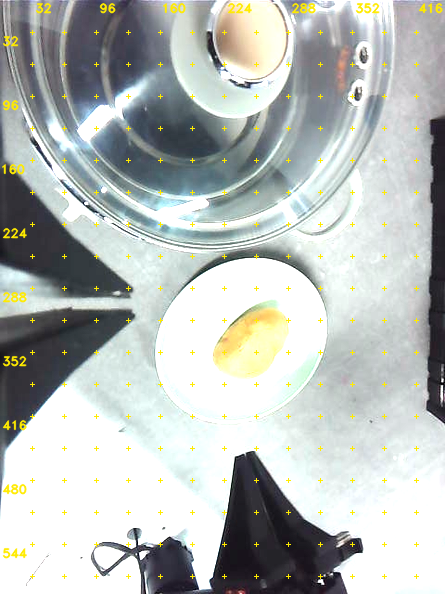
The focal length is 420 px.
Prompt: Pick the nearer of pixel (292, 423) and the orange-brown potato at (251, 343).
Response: orange-brown potato at (251, 343)

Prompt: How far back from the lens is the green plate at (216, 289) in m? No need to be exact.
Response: 0.47

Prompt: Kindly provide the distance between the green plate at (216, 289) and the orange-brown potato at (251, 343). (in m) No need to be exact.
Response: 0.07

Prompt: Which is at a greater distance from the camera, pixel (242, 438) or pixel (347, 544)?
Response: pixel (242, 438)

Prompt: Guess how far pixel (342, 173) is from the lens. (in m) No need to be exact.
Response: 0.31

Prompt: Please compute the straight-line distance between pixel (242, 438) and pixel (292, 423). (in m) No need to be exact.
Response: 0.07

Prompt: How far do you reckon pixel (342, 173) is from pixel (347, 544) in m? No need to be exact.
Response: 0.26

